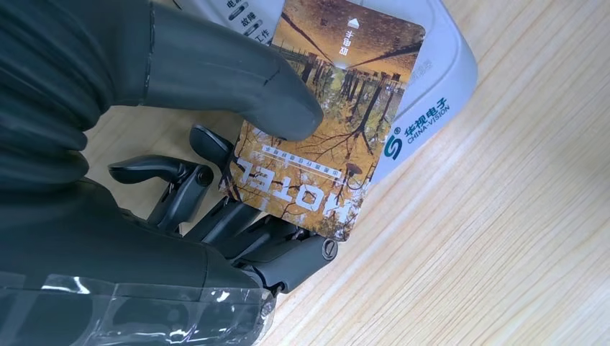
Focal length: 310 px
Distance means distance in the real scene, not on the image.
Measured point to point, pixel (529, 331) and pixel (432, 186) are 4in apart.
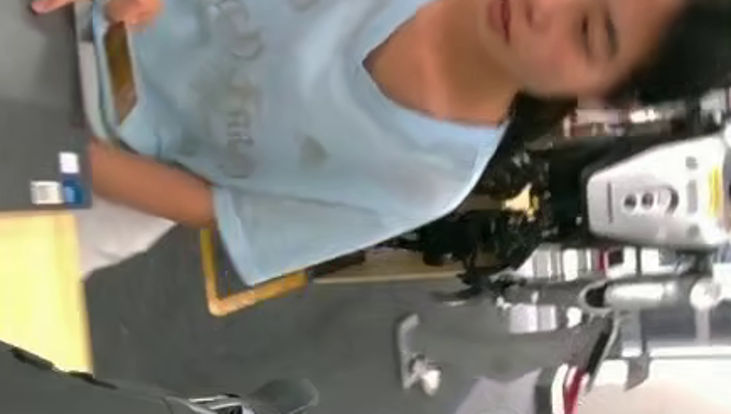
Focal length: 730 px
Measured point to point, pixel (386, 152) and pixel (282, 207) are 6in apart.
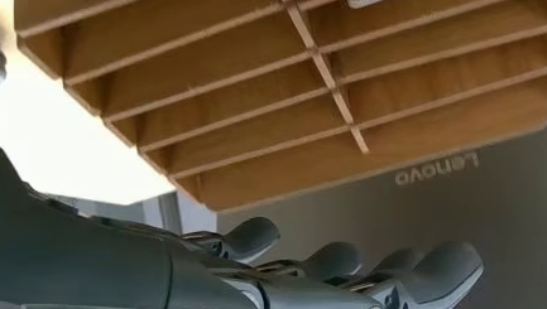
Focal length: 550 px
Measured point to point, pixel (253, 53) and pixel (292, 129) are 2in apart.
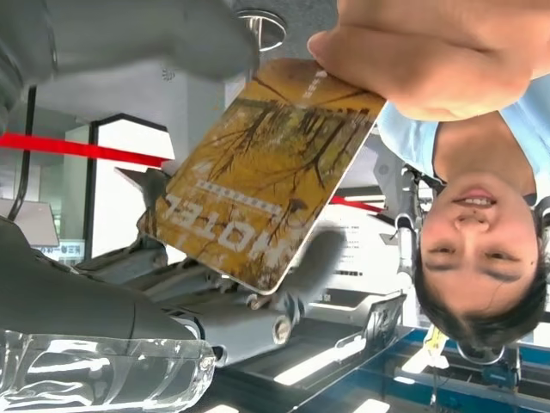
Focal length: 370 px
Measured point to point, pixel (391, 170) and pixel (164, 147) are 80in apart.
